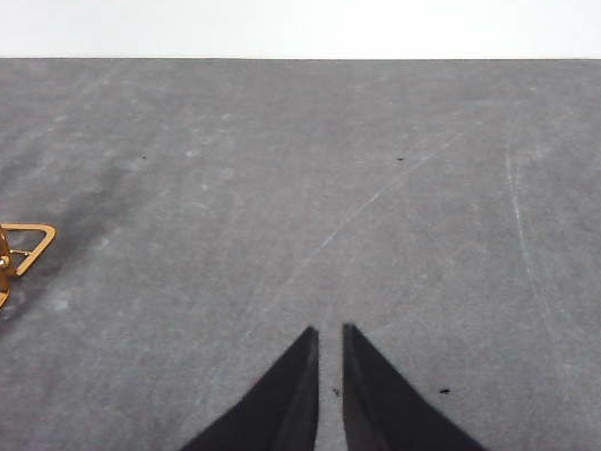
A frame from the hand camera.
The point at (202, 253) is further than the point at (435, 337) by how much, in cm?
6.8 centimetres
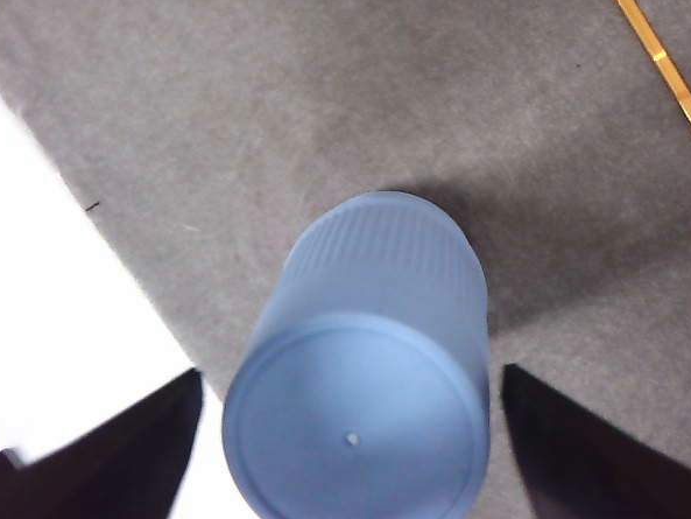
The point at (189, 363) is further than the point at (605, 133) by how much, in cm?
5.1 centimetres
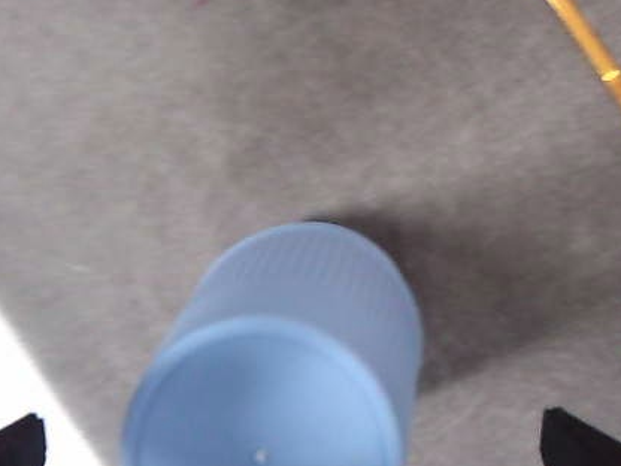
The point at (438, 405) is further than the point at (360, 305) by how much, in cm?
11.3 centimetres
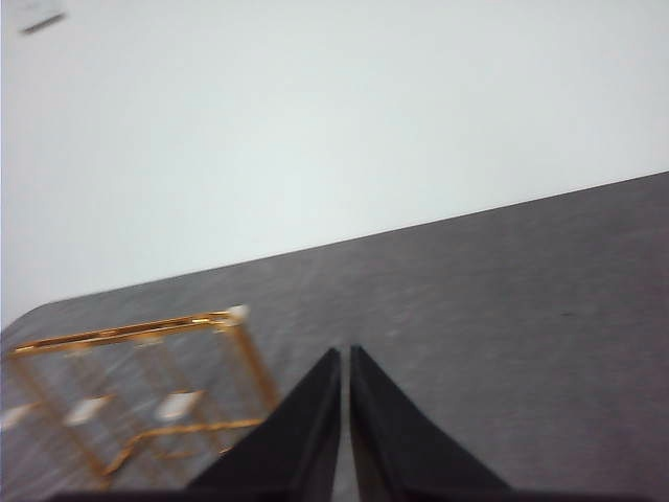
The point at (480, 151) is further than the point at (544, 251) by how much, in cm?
12.1 centimetres
